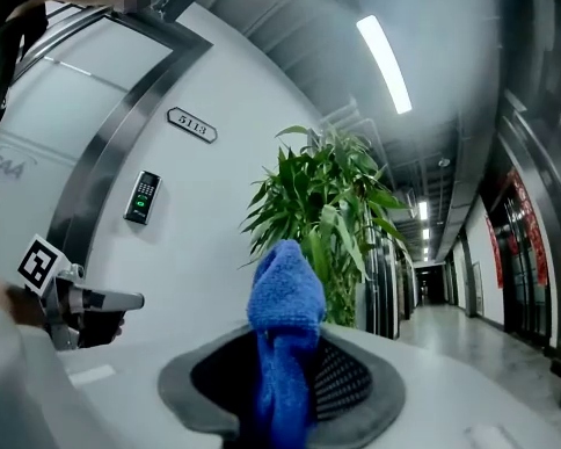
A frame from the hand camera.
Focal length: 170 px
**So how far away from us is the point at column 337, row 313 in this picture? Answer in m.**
Depth: 0.537 m.

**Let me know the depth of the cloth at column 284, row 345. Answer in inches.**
I'd say 2.8 in.

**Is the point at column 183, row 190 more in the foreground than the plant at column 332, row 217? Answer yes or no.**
No.

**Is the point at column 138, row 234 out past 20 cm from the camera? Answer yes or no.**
Yes.

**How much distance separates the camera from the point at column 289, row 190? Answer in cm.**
About 65.6 cm from the camera.

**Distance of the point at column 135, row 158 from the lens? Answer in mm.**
That's 542 mm.

